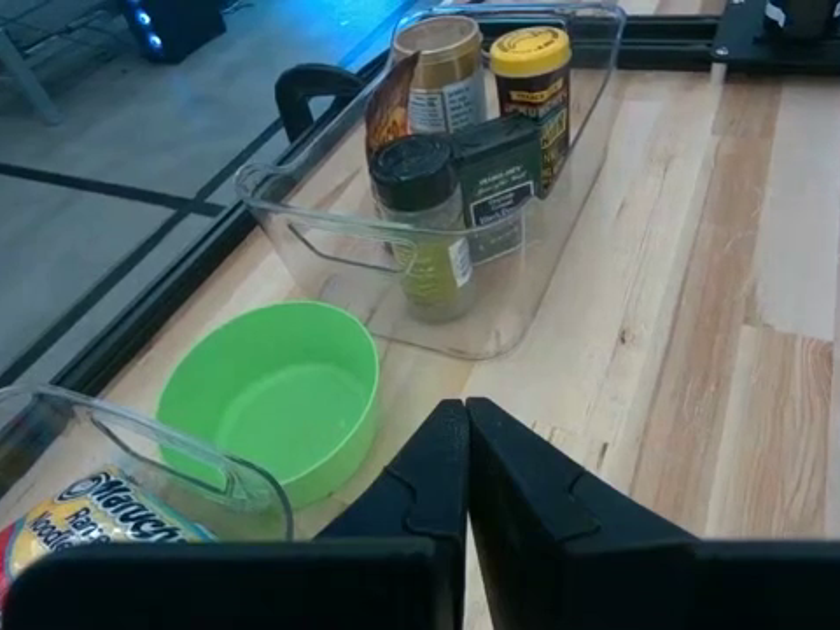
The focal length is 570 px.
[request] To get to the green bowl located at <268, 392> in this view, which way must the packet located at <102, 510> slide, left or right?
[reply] right
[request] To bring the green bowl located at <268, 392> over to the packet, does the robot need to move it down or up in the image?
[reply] down
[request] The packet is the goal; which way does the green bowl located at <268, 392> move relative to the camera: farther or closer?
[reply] closer
